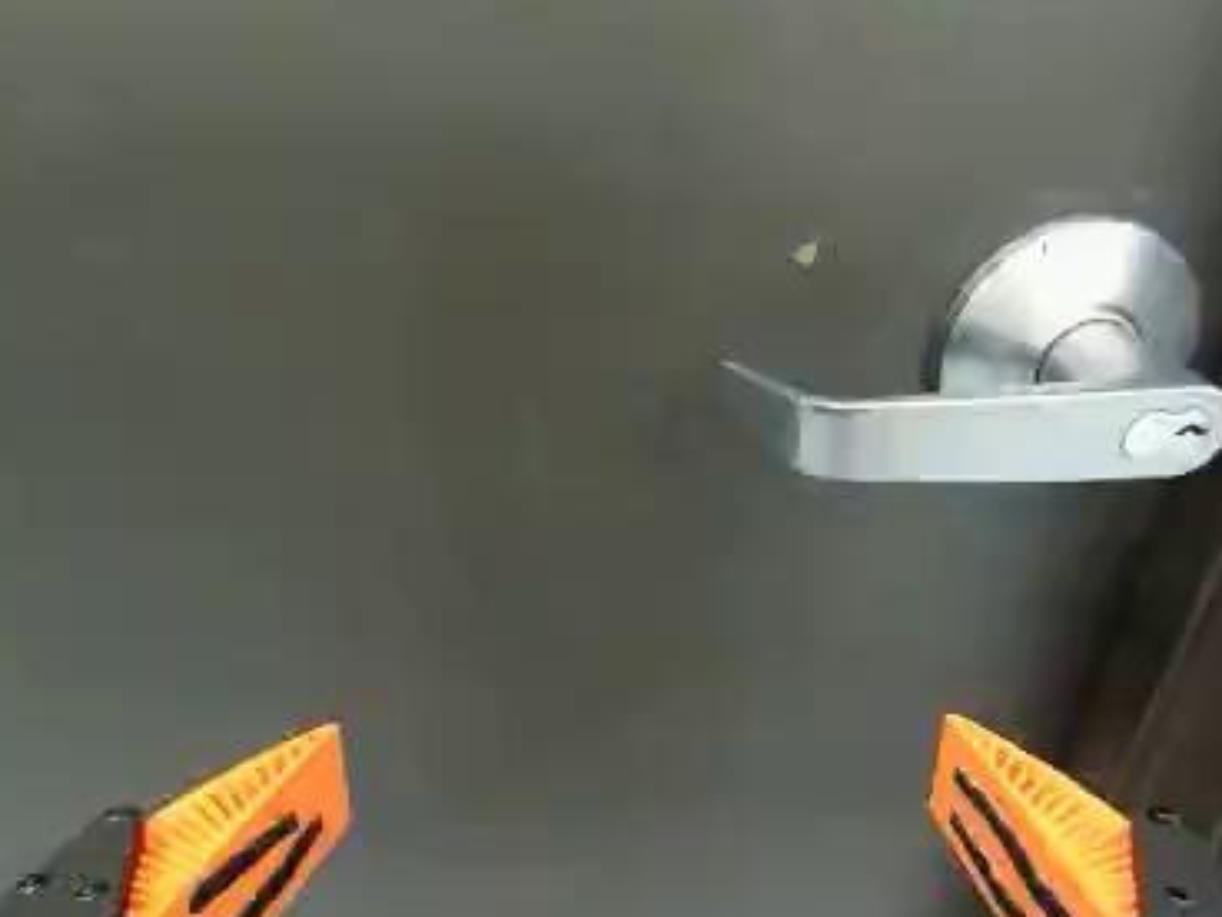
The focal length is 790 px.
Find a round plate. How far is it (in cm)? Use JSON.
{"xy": [1074, 280], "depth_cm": 25.1}
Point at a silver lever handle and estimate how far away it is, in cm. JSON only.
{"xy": [997, 430], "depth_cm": 21.6}
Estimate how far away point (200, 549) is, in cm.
30.5
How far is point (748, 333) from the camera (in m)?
0.268
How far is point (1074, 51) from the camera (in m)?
0.227
